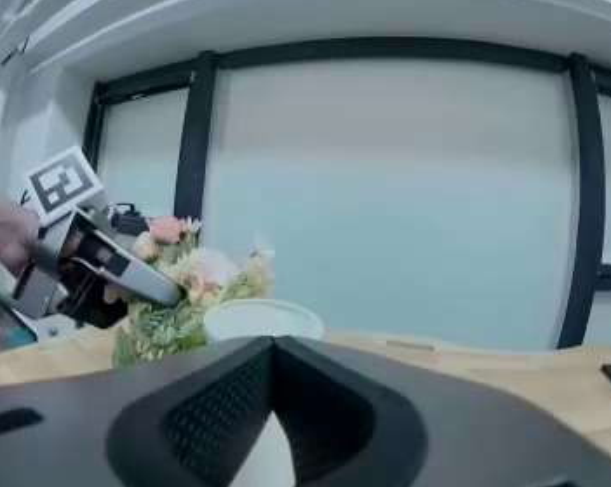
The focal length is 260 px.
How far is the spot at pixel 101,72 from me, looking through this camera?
approximately 110.9 cm

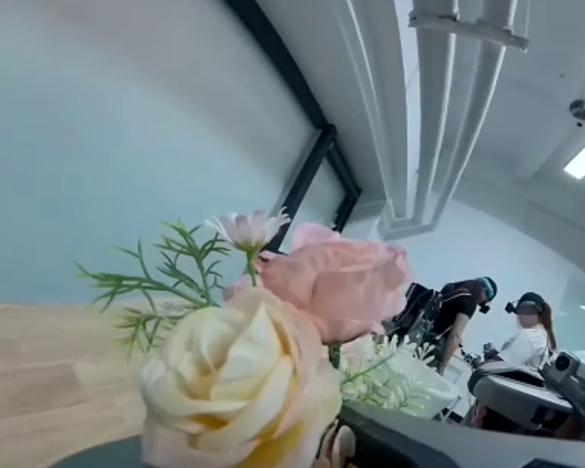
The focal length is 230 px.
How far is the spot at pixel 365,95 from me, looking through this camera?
approximately 104.7 cm

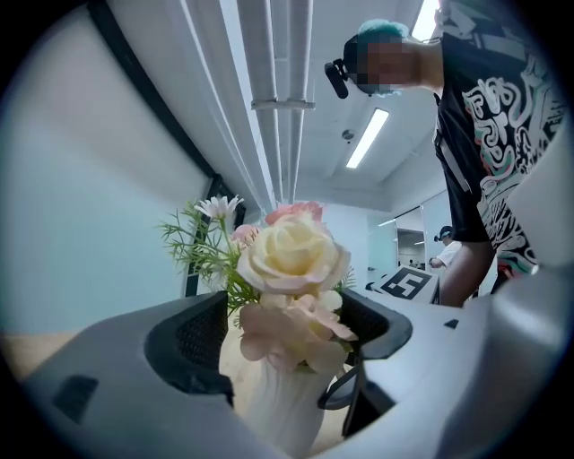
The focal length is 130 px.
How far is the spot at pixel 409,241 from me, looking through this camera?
approximately 325.3 cm

